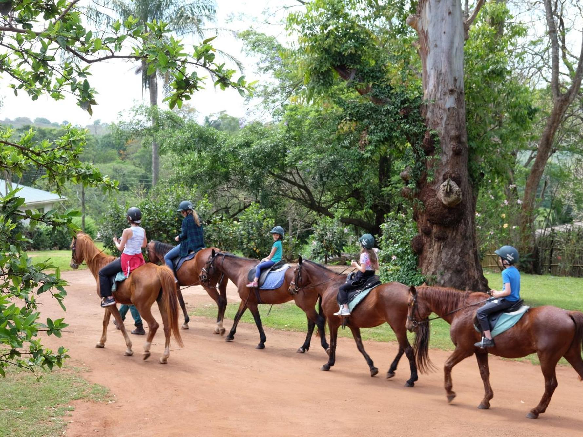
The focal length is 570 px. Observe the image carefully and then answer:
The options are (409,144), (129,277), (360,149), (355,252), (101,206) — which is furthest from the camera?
(101,206)

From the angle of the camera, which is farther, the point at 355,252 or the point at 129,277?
the point at 355,252

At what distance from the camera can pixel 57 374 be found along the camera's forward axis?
8.37 m

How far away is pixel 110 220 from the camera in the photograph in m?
17.5

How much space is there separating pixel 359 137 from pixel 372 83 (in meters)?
2.65

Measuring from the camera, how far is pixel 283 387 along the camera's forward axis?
8.28 metres

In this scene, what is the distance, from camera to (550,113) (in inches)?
1042

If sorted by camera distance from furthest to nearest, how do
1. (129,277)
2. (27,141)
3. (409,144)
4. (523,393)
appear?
(409,144) → (129,277) → (523,393) → (27,141)

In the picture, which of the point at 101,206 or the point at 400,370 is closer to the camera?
the point at 400,370

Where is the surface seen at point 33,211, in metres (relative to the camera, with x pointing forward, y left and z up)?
(3.89, 1.76, 0.05)

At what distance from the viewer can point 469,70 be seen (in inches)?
632

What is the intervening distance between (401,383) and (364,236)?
2.33 metres

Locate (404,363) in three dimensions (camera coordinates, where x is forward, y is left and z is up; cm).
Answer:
(994, -198, -253)

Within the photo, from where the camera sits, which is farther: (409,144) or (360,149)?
(360,149)

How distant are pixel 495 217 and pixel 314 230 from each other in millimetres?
6915

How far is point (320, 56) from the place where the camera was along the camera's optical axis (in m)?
15.9

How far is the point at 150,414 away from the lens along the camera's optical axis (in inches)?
275

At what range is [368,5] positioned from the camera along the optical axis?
16.5 metres

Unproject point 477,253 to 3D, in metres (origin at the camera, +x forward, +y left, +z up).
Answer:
(15.27, -5.00, -0.94)

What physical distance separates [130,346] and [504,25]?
1636cm

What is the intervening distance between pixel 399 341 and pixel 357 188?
14.8 m

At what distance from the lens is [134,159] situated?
55161 millimetres

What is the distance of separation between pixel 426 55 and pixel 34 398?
1218 cm
